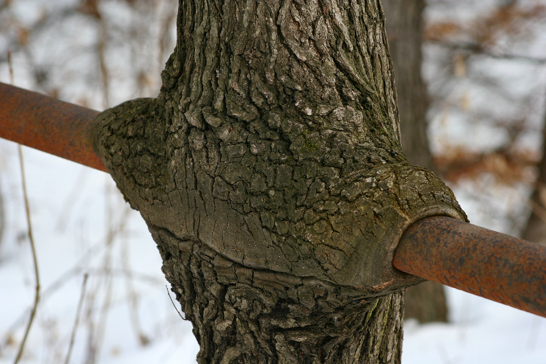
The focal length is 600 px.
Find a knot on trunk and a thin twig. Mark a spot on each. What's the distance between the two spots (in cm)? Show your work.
Knot on trunk: pixel (274, 191), depth ≈ 49.2 cm
Thin twig: pixel (173, 304), depth ≈ 58.8 cm
Gap in the image plane ≈ 15.0 cm
Depth gap = 58.8 - 49.2 = 9.6 cm
Distance = sqrt(gap in the image plane^2 + depth gap^2) = sqrt(15.0^2 + 9.6^2) = 17.8 cm
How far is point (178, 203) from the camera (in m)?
0.530
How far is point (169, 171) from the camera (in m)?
0.528
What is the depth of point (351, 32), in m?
0.539
